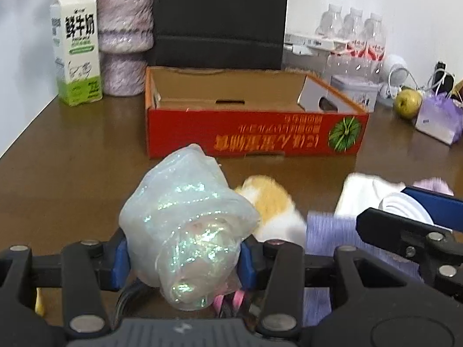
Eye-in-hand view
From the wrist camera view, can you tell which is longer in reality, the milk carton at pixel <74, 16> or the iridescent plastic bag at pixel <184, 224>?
the milk carton
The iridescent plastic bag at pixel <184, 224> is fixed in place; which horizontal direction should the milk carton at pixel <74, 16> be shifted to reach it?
right
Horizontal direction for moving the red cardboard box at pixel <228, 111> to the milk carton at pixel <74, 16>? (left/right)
left
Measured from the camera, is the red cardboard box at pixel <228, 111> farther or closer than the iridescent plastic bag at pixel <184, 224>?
farther
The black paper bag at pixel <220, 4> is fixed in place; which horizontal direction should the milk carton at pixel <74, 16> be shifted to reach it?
right
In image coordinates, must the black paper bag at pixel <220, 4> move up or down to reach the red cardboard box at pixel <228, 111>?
down
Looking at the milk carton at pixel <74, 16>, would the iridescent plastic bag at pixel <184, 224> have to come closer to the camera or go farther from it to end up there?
farther
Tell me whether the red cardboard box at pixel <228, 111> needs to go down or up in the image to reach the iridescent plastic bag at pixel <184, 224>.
down
